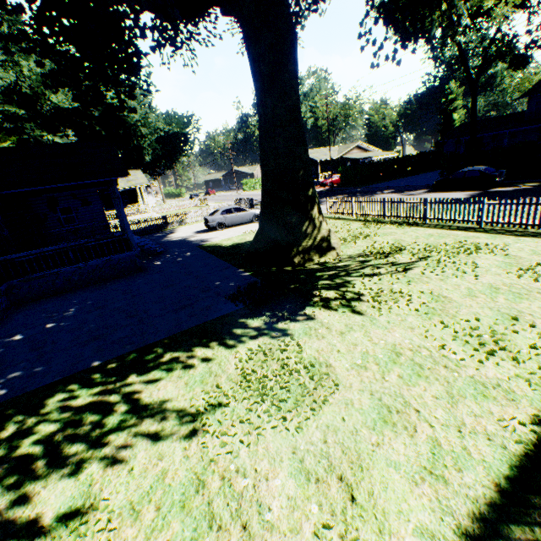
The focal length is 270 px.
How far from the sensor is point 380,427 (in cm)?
391

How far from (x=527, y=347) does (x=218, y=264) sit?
10.7m

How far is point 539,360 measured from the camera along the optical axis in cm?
463

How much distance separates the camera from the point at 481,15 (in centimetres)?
2784

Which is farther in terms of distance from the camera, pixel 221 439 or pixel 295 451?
pixel 221 439

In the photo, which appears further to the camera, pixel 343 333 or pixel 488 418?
pixel 343 333

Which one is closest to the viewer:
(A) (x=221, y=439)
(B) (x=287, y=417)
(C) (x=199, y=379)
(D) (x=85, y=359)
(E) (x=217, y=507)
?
(E) (x=217, y=507)

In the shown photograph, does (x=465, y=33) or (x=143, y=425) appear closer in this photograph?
(x=143, y=425)

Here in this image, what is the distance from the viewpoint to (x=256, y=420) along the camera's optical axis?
432cm

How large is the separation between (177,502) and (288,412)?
1.81 meters

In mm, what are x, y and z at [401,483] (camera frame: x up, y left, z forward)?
(-2529, -1557, 3205)

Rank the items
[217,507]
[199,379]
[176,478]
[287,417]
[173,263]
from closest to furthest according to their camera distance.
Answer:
[217,507]
[176,478]
[287,417]
[199,379]
[173,263]

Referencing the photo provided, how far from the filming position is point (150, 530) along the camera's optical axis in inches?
123

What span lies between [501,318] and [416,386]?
3.06 metres

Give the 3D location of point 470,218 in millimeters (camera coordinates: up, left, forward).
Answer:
(2592, -9966, 13484)

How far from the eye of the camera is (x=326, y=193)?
36188mm

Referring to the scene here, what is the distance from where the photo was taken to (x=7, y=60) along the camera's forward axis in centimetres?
2870

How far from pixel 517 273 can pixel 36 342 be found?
13929 mm

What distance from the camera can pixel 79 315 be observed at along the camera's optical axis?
935 centimetres

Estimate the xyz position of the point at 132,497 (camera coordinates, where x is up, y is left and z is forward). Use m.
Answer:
(-2.94, 1.79, 3.50)

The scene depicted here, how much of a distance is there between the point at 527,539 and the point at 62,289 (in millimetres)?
15015

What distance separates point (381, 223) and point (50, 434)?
16.0 metres

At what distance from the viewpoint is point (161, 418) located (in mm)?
4637
